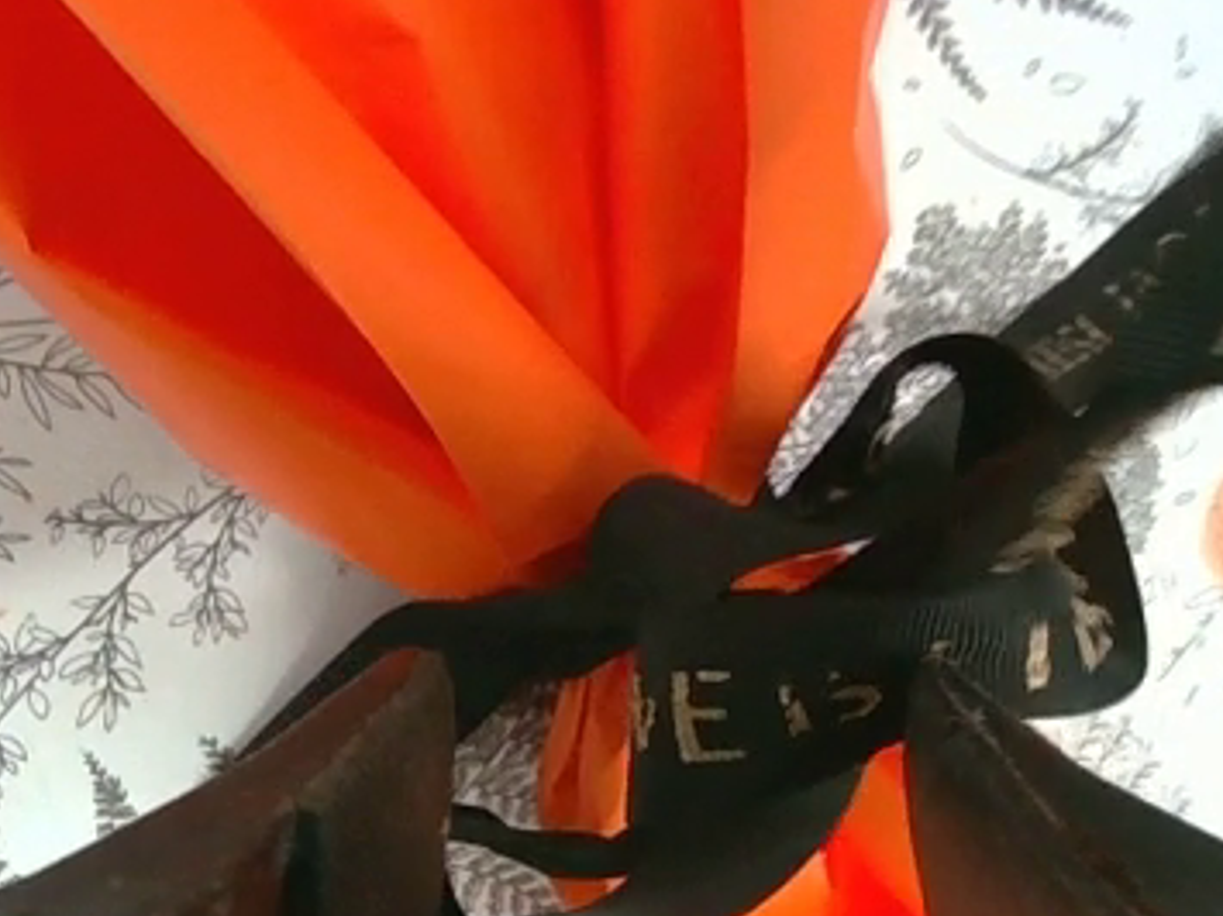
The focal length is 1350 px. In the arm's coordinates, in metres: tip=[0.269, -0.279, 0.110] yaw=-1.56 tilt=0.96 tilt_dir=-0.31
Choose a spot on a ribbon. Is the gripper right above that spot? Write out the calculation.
Ribbon: at (763, 707)
Where the gripper would land: (673, 685)
Offset right in the image ≈ 0.008 m
Offset up in the image ≈ -0.002 m
Image right, in the arm's axes = (cos(yaw), sin(yaw)) = (cos(-1.56), sin(-1.56)) = (0.011, -1.000)
Image up, in the arm's axes = (-sin(yaw), cos(yaw)) = (1.000, 0.011)
Move = offset right × image right + offset up × image up = 0.008 × (0.011, -1.000) + (-0.002) × (1.000, 0.011) = (-0.002, -0.008) m
New position = tip + move = (0.269, -0.279) + (-0.002, -0.008) = (0.267, -0.287) m
Distance to move = √((-0.002)² + (-0.008)²) = 0.008 m
Lined up (within 0.02 m)? 0.008 < 0.02, so yes
